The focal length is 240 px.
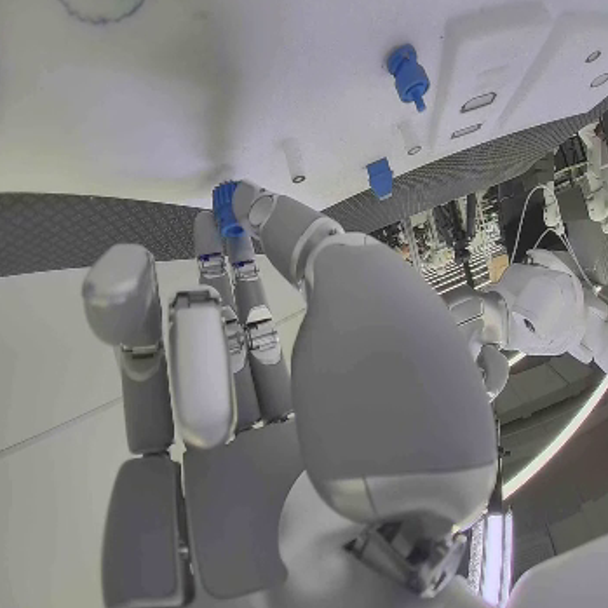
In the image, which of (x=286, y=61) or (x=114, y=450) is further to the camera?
(x=114, y=450)

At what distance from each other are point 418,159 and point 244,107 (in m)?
0.178

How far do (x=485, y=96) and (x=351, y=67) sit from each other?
0.309 ft

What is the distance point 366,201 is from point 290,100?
0.773ft

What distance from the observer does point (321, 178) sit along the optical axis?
0.179 meters

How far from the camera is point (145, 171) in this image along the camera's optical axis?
9.4 centimetres

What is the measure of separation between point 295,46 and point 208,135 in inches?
1.96

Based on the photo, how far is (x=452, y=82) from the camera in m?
0.083

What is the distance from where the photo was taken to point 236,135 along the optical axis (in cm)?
9.6

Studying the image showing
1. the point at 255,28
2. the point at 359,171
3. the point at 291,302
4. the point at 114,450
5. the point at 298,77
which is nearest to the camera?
the point at 255,28

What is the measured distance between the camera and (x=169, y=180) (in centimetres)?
11.0

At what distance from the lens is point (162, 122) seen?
7.1 cm

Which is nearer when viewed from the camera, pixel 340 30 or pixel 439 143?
pixel 340 30

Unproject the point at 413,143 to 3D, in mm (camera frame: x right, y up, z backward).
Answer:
(69, 80, -125)

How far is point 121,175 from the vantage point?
0.087 meters

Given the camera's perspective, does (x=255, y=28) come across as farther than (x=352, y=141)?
No

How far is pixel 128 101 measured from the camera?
5.4cm

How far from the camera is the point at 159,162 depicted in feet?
0.304

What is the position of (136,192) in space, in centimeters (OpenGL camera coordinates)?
(-9.4, 4.8, -10.7)

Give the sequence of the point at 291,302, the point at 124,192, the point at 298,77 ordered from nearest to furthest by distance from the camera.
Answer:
the point at 298,77 → the point at 124,192 → the point at 291,302

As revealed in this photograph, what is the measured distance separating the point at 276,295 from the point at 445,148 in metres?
1.144

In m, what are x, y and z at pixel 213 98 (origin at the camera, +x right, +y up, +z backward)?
(-0.034, 0.060, -0.070)

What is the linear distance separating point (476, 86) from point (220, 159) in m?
0.144
